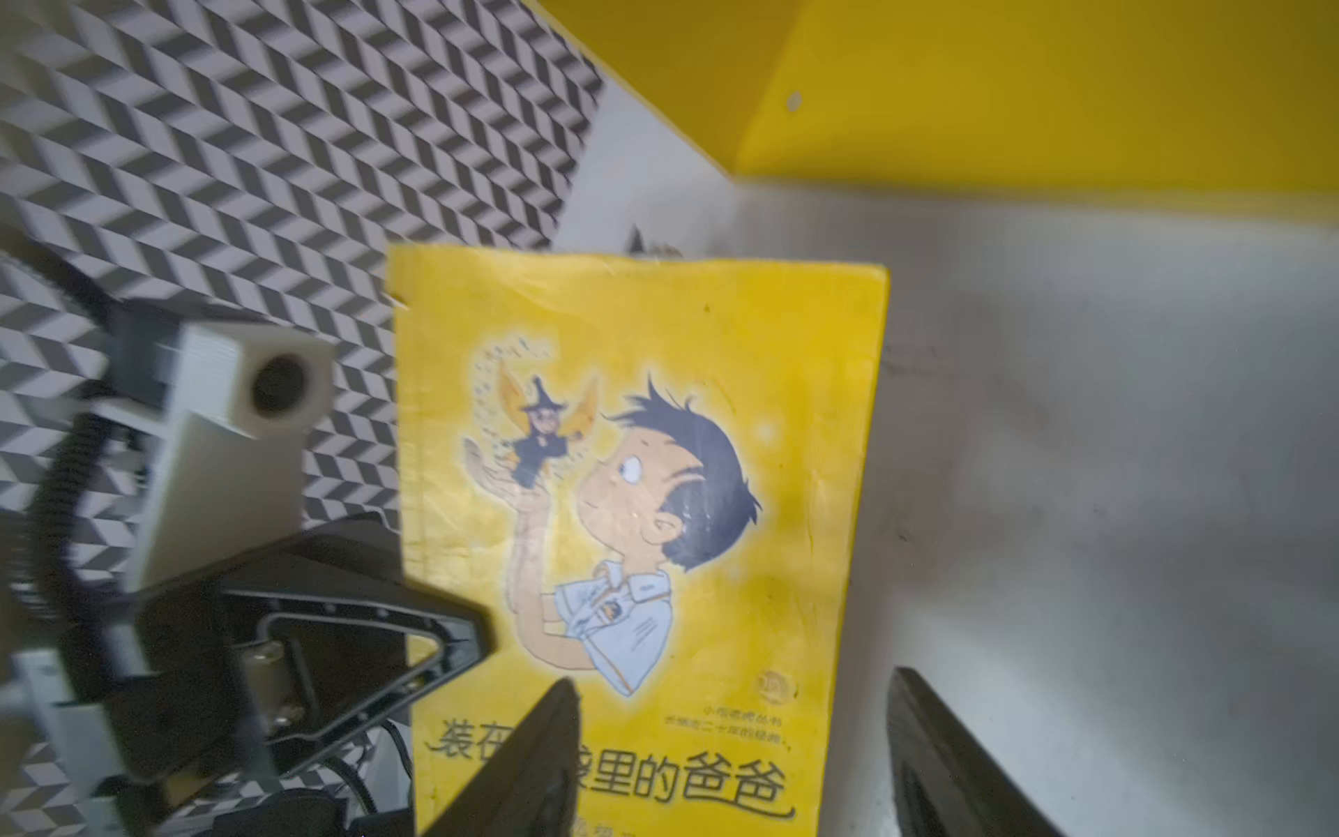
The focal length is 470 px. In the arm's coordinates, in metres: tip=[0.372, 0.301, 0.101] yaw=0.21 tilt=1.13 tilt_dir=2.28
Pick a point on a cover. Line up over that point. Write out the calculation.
Cover: pixel (653, 471)
Spot straight below the gripper: (803, 692)
Gap right in the image ≈ -0.015 m
Gap up in the image ≈ 0.050 m
Image right, in the arm's axes = (cos(yaw), sin(yaw)) = (cos(0.21), sin(0.21)) = (0.978, 0.208)
Image up, in the arm's axes = (-sin(yaw), cos(yaw)) = (-0.208, 0.978)
Move = gap right * image right + gap up * image up = -0.015 * (0.978, 0.208) + 0.050 * (-0.208, 0.978) = (-0.025, 0.046) m
Goal = tip + move = (0.372, 0.301) + (-0.025, 0.046) = (0.347, 0.347) m
Length of the move = sqrt((-0.025)^2 + 0.046^2) = 0.052 m
Lined up already (within 0.02 m)? 0.052 >= 0.02, so no
